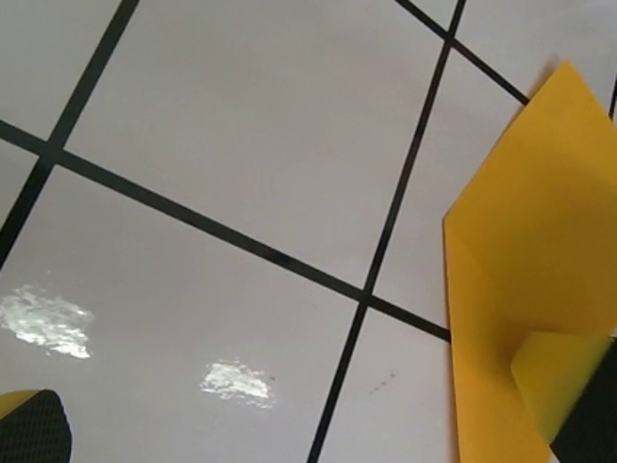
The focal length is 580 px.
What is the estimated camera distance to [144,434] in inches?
5.82

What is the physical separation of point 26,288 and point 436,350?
128 millimetres

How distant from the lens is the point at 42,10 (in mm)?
138

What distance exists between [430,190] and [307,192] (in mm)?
50

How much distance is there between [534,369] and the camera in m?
0.19

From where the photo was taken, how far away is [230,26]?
0.532 ft

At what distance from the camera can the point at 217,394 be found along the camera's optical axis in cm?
15.8

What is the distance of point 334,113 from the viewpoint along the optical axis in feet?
0.59

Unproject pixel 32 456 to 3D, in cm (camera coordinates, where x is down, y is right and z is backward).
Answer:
(3.3, -4.1, -8.8)

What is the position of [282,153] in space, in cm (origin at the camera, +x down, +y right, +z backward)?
(-2.3, -0.8, -17.0)

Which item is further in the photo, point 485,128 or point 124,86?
point 485,128

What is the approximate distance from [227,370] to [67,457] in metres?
0.06

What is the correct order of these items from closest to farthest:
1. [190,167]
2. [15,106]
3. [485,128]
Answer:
[15,106] < [190,167] < [485,128]

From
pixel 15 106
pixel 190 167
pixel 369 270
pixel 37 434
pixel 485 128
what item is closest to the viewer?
pixel 37 434

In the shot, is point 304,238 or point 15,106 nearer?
point 15,106

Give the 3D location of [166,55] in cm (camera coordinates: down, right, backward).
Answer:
(-4.7, -3.8, -15.3)

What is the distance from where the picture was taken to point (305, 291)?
0.17m

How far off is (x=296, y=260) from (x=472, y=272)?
0.07m

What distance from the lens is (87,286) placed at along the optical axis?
142 millimetres

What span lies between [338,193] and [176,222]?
0.05 meters

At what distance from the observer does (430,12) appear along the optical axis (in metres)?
0.20

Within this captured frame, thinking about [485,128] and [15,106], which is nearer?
[15,106]

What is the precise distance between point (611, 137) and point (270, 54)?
0.17 m
